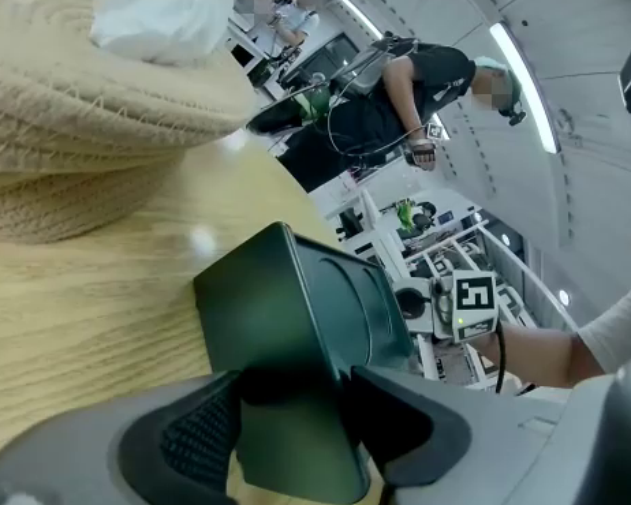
Operator: i need the depth for the spot at pixel (238, 333)
Robot: about 0.12 m
Operator: Work out how far the spot at pixel (414, 270) is from the camera's viewpoint.
Robot: about 2.98 m
Operator: Checking: how far is the spot at pixel (473, 253) from the spot at pixel (451, 123)?
Robot: about 2.92 m
Operator: Tell me the distance from the viewpoint to the spot at pixel (437, 250).
Robot: about 2.83 m
Operator: quick q: the spot at pixel (258, 224) under 0.3 m from the cam? True or false?
Robot: true
Operator: From this vantage point, how far off is the spot at pixel (206, 281)?
Robot: about 0.14 m
Operator: Is the distance from the camera to the spot at pixel (473, 253) smaller than the distance from the camera to the spot at pixel (451, 123)? True or false?
Robot: true
